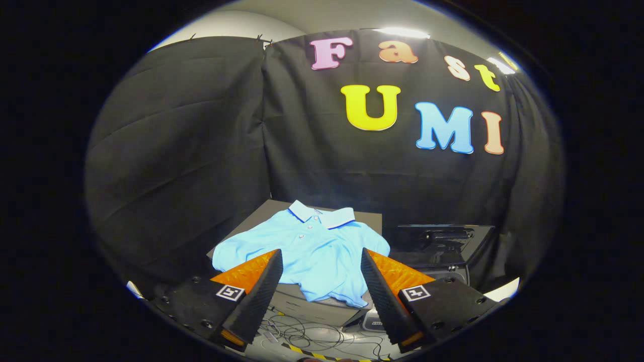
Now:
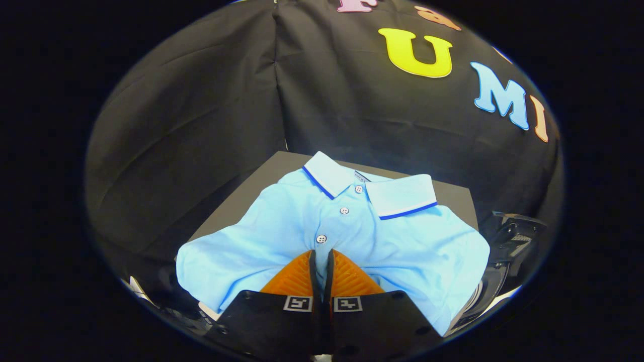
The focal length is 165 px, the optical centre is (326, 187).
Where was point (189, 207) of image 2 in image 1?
[193, 235]
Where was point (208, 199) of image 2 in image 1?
[208, 232]
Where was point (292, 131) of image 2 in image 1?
[275, 185]
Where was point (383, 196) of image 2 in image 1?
[327, 220]
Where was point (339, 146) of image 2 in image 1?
[312, 194]
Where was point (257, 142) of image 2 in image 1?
[249, 190]
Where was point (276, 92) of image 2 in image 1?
[263, 151]
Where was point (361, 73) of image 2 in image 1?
[326, 136]
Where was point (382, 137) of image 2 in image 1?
[344, 185]
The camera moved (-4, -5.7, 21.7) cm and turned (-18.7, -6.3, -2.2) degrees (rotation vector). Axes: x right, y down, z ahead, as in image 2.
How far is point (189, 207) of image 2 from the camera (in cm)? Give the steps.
Same point in image 1: (193, 235)
Lens distortion: too large to triangulate
Depth ≈ 51.6 cm
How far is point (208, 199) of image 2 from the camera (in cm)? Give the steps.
Same point in image 1: (208, 232)
Lens distortion: too large to triangulate
Depth ≈ 58.4 cm
